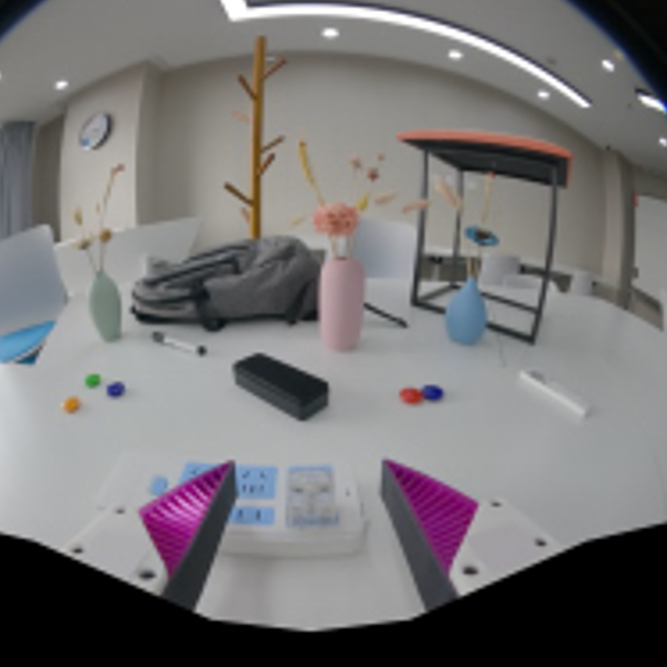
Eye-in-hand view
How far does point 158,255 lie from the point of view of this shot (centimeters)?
141.9 cm.

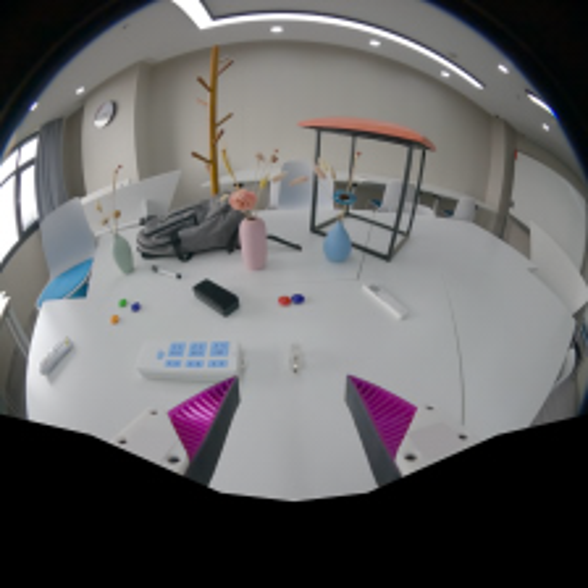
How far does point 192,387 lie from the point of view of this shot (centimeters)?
36.9 cm.

